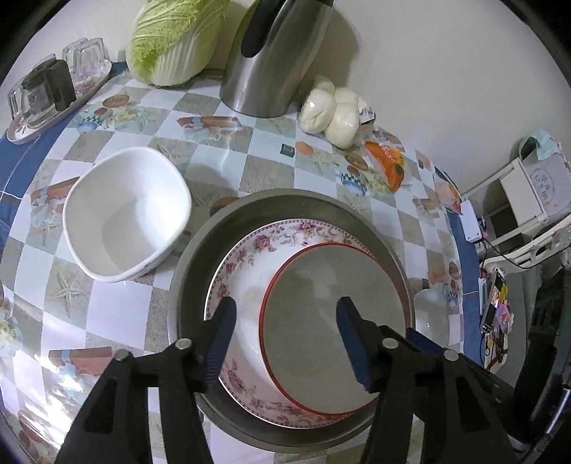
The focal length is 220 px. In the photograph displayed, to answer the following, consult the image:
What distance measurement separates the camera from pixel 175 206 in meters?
0.169

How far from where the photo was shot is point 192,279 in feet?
0.458

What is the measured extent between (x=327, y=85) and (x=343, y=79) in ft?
0.321

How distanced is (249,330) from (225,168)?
0.605ft

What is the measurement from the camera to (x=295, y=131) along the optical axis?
0.319 metres

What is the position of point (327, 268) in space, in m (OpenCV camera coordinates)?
(0.028, 0.016, 0.143)

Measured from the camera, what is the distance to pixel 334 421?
13.1cm

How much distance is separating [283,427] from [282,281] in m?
0.112

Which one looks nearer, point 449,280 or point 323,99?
point 323,99

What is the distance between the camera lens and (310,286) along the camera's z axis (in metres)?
0.136

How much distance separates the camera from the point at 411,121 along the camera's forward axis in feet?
1.332

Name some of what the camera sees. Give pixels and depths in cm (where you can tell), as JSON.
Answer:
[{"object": "steel basin", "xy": [200, 250], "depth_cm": 14.9}, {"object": "white round plate", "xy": [432, 318]}, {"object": "white square bowl", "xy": [125, 214], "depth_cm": 18.3}, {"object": "cabbage", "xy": [171, 43]}, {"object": "red-rimmed plate", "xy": [321, 321]}, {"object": "steel jug", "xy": [271, 57], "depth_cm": 21.4}]

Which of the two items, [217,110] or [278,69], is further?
[217,110]

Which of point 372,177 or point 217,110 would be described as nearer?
point 217,110

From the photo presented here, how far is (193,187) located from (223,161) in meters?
0.052

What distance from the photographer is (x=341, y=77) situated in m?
0.340

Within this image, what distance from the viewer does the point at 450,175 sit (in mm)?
536

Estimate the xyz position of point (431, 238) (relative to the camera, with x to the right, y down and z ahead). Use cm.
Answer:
(29.0, -1.4, 36.2)
